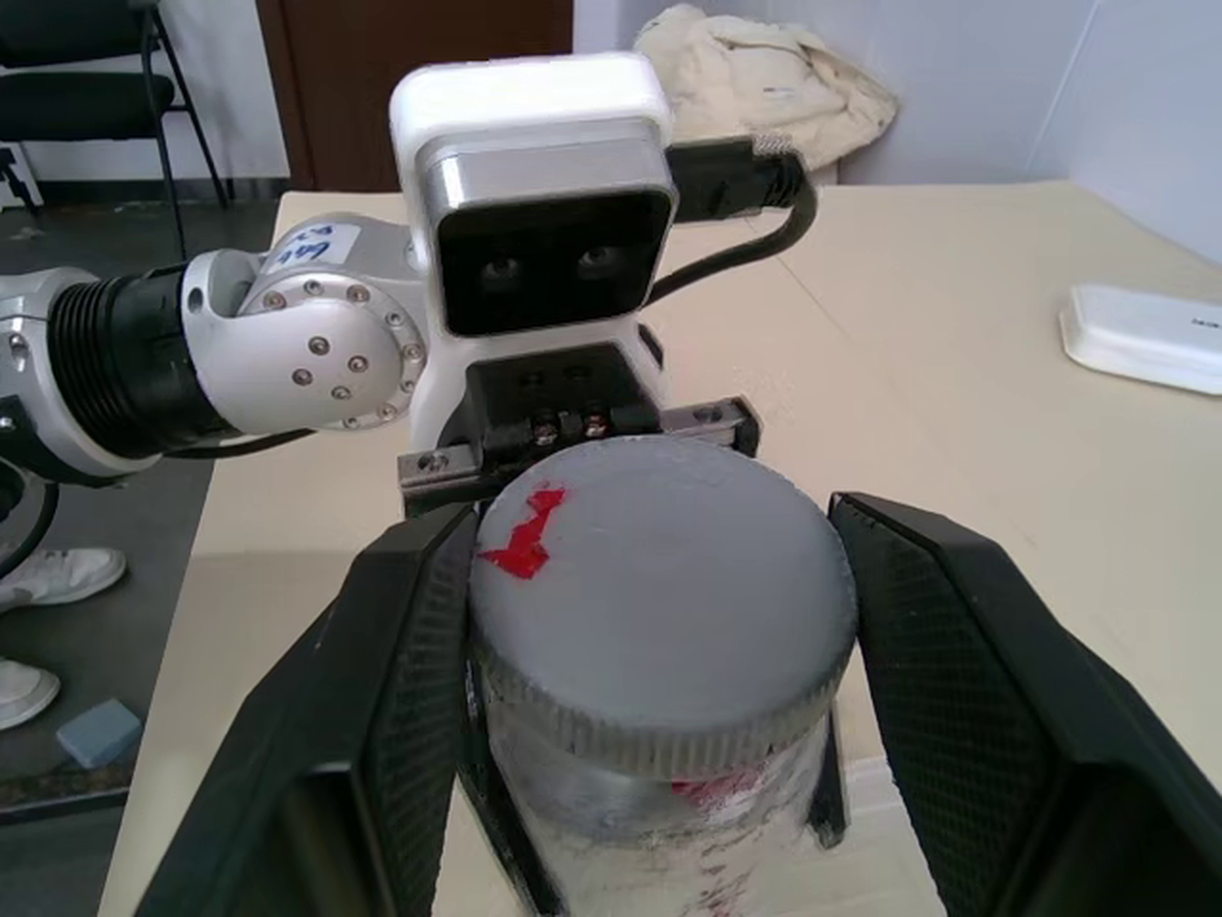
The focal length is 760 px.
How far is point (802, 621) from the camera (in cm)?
8.8
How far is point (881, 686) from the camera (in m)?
0.09
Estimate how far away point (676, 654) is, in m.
0.08
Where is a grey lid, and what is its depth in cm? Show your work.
Location: (676, 640)
Opposite edges: (474, 566), (850, 646)
Size in pixels = sqrt((850 - 474)^2 + (646 - 566)^2) = 384 px
Real size ≈ 4.6 cm
Depth = focal length * real size / size in pixels = 760 * 4.6 / 384 = 9.1 cm
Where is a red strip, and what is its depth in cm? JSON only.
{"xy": [524, 558], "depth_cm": 9.5}
